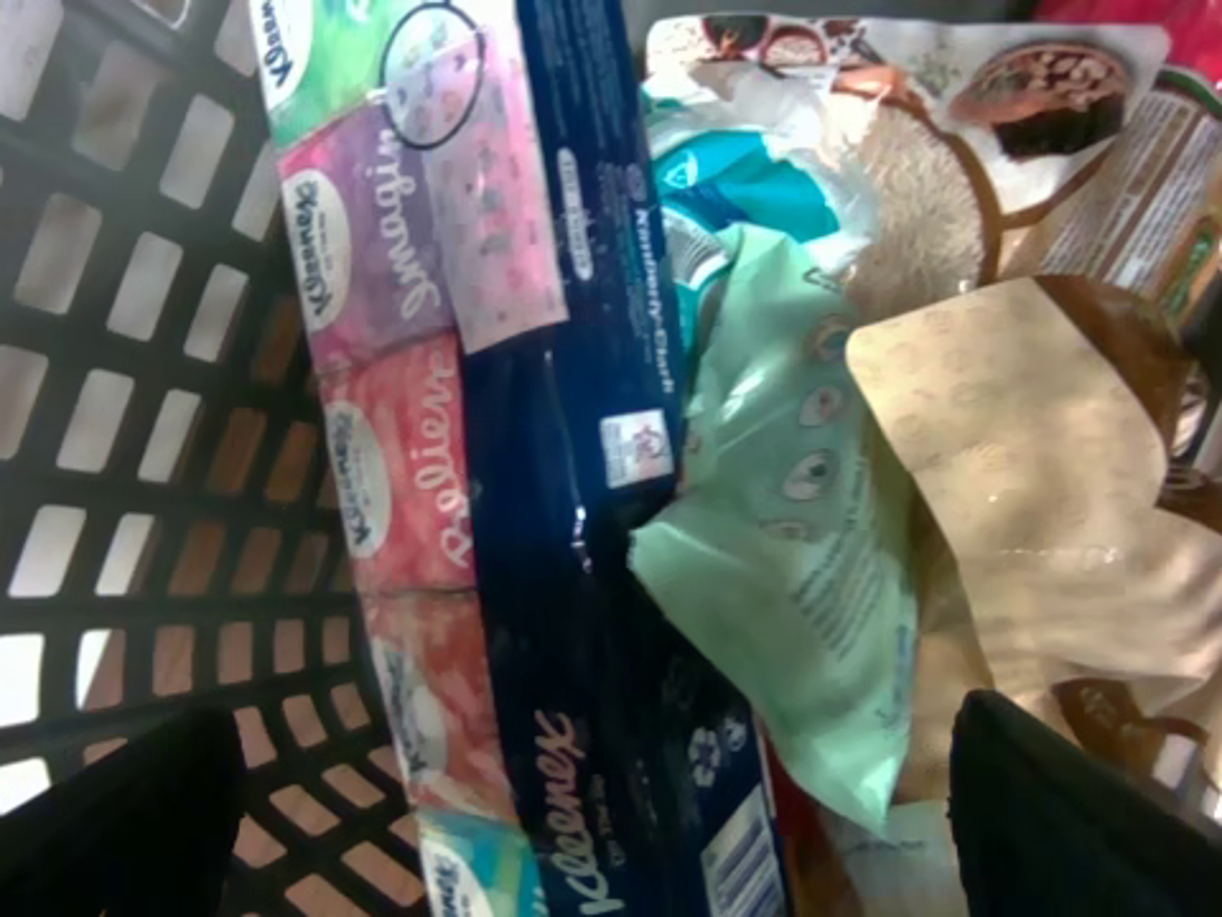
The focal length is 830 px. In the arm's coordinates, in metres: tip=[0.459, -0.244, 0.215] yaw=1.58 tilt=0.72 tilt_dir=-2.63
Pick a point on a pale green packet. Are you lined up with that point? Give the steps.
Pale green packet: at (767, 559)
Spot straight below the gripper: (695, 690)
Gap right in the image ≈ 0.015 m
Gap up in the image ≈ 0.024 m
Image right, in the arm's axes = (cos(yaw), sin(yaw)) = (cos(1.58), sin(1.58)) = (-0.009, 1.000)
Image up, in the arm's axes = (-sin(yaw), cos(yaw)) = (-1.000, -0.009)
Move = gap right × image right + gap up × image up = 0.015 × (-0.009, 1.000) + 0.024 × (-1.000, -0.009) = (-0.024, 0.015) m
Target = tip + move = (0.459, -0.244) + (-0.024, 0.015) = (0.435, -0.229) m
Distance to move = √((-0.024)² + 0.015²) = 0.028 m
Lined up (within 0.02 m)? 0.028 ≥ 0.02, so no
